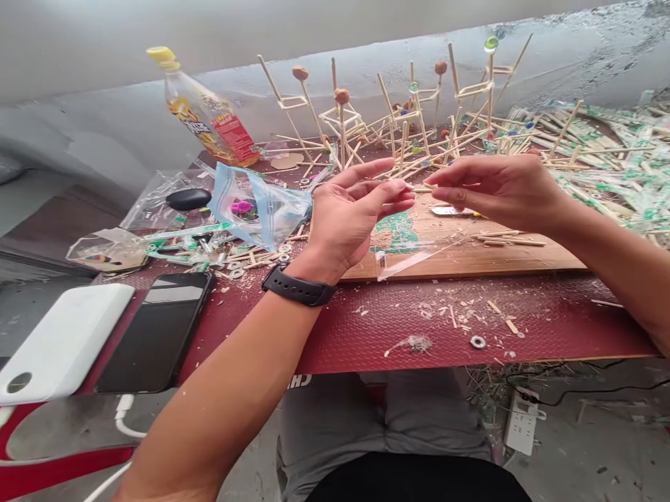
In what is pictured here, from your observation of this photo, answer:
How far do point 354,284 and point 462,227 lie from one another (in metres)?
0.169

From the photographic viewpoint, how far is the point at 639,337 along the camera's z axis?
163 millimetres

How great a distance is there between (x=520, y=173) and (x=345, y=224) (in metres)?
0.151

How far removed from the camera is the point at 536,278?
0.724 feet

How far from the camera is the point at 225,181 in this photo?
1.115ft

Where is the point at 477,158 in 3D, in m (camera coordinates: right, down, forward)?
(0.120, -0.104, 0.169)

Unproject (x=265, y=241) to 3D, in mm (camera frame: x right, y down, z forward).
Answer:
(-89, -16, 315)

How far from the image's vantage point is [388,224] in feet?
0.964

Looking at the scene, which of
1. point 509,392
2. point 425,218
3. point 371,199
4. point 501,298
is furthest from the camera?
point 509,392

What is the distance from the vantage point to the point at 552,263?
8.23 inches

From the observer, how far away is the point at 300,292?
0.190 m

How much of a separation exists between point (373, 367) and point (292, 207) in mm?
283

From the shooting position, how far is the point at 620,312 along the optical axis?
0.178 metres

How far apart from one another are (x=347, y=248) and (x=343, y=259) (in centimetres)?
1.4

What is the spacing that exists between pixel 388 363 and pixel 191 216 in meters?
0.434

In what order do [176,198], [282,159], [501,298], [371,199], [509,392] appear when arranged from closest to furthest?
1. [371,199]
2. [501,298]
3. [176,198]
4. [282,159]
5. [509,392]

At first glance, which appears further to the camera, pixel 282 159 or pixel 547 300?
pixel 282 159

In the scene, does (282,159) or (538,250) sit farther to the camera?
(282,159)

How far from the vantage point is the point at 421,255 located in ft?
0.822

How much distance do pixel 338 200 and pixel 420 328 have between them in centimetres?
19.2

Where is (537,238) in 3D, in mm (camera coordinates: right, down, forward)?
(245, -20, 229)

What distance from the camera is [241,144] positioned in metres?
0.456

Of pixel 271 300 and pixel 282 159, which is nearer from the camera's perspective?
pixel 271 300
